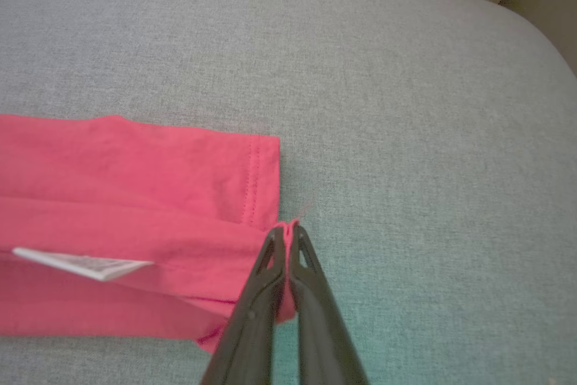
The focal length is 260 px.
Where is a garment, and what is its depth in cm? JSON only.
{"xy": [106, 187], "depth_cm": 12.4}
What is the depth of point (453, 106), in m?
0.191
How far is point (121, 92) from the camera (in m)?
0.172
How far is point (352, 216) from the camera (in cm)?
15.3
